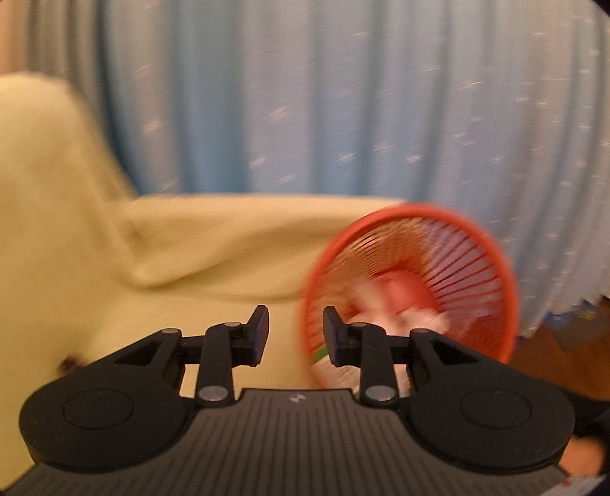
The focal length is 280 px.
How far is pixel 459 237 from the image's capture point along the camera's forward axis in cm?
25.6

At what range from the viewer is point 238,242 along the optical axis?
1.508ft

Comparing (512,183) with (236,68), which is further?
(512,183)

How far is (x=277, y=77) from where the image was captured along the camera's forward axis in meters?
0.433

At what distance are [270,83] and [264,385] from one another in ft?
1.567

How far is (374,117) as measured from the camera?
513 millimetres

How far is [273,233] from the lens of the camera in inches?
17.82

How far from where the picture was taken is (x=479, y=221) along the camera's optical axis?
2.011 feet

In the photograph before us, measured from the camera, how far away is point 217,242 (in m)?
0.457

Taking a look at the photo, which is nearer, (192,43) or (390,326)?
(390,326)

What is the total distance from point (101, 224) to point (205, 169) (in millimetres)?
260

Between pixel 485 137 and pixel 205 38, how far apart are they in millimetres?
600

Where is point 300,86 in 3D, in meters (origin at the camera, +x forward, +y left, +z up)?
(0.450, -0.007, 0.274)

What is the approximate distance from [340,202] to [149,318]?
391 mm

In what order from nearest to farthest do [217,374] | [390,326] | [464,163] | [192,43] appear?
[217,374]
[390,326]
[192,43]
[464,163]

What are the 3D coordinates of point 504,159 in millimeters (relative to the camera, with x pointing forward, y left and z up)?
(514, -481, 190)

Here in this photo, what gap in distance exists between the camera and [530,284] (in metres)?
0.729

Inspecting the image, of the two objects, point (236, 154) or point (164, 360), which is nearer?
point (164, 360)

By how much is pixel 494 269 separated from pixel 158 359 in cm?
28.1

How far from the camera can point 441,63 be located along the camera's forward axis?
16.46 inches

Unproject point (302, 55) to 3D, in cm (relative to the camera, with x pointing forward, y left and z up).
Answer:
(41.9, -0.9, 32.3)

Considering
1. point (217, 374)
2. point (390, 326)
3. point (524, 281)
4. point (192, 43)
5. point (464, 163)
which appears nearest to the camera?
point (217, 374)

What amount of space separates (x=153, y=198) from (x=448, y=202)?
608 millimetres
